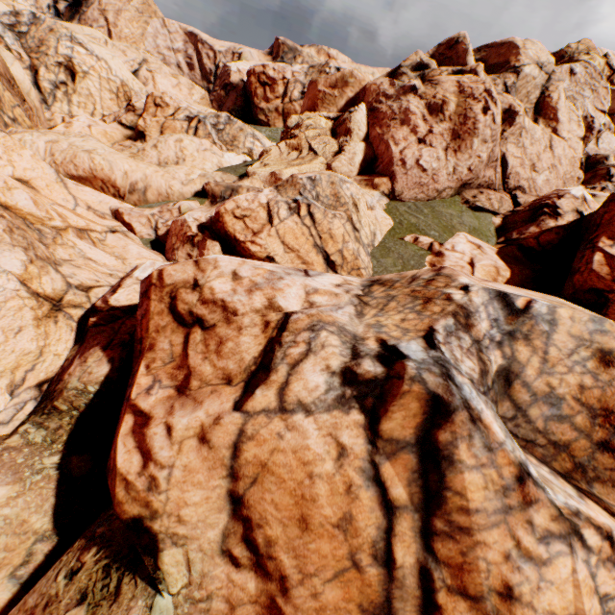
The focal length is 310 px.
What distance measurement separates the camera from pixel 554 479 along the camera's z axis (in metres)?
4.34

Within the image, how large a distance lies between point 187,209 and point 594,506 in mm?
14236

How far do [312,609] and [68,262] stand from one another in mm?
10200

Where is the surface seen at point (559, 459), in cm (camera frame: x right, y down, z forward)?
(376, 227, 458)

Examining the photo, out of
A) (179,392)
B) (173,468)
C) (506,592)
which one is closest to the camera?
(506,592)

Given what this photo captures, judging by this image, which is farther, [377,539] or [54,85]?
[54,85]

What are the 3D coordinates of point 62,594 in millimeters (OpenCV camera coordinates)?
(-3585, 4205, 4508)

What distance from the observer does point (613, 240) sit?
1062 centimetres

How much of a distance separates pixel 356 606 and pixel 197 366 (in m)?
4.18

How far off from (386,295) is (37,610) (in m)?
7.36

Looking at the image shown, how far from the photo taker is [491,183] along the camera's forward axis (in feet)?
51.3

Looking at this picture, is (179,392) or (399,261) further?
(399,261)

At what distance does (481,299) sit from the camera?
5582 mm

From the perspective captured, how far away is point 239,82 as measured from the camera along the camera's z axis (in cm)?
7119

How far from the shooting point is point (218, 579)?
4258 millimetres

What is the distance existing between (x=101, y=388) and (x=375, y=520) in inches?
247

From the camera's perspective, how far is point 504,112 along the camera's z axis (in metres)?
16.2

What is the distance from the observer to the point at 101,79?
38406 millimetres

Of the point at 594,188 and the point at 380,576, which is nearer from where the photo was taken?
the point at 380,576

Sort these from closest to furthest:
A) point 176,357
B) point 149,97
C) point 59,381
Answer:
point 176,357 < point 59,381 < point 149,97

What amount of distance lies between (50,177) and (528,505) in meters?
16.5

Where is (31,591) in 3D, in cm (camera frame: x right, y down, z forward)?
(-422, 434, 470)

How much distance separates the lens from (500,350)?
5285mm
